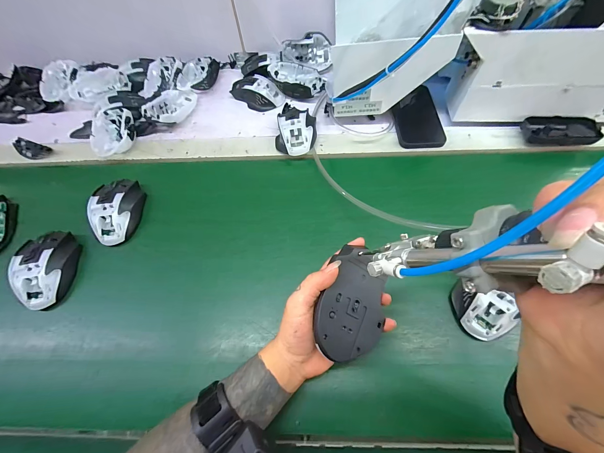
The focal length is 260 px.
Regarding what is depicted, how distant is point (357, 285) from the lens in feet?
0.89

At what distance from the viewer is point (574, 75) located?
39.1 centimetres

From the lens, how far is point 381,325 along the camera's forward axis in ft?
0.89

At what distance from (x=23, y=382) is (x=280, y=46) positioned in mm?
693

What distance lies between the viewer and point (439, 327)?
1.099 feet

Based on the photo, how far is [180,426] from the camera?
24.7 cm

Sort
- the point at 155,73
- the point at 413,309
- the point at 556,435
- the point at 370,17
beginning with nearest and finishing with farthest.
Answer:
the point at 556,435 < the point at 413,309 < the point at 370,17 < the point at 155,73

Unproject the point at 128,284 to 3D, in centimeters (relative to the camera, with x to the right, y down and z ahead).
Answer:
(-25.3, 8.4, 38.1)

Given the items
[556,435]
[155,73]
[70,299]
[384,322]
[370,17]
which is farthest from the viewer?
[155,73]

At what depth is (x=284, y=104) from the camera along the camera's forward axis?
0.54m

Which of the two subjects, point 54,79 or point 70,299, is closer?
point 70,299

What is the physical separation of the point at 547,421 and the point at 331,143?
0.43m

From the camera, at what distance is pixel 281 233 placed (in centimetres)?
41.3

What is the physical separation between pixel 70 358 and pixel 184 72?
558 millimetres

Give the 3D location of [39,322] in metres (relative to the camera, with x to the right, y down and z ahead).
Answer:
(-0.371, 0.136, 0.371)

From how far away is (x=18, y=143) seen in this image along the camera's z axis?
51.5 centimetres

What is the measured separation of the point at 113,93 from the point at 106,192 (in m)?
0.27

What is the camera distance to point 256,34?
1.839 feet

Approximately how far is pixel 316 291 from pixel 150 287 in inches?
10.63

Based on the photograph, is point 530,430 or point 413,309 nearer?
point 530,430

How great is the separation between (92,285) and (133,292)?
0.07 metres

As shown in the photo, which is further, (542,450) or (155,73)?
(155,73)

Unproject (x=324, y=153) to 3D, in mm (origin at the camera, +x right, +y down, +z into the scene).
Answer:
(41, -132, 473)
